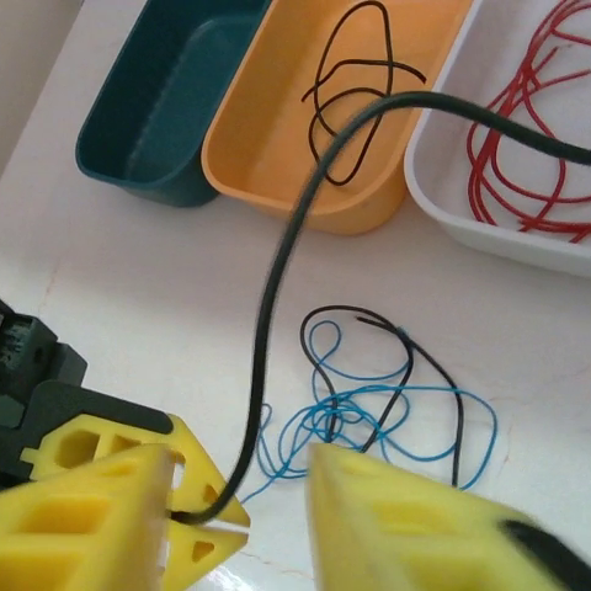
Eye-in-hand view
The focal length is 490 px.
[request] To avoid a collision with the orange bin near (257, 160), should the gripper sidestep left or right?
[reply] left
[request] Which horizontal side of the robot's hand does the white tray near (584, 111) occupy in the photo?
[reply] right
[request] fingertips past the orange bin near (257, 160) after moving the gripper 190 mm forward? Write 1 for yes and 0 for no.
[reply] 0
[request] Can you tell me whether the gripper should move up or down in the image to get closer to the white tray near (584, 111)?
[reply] up
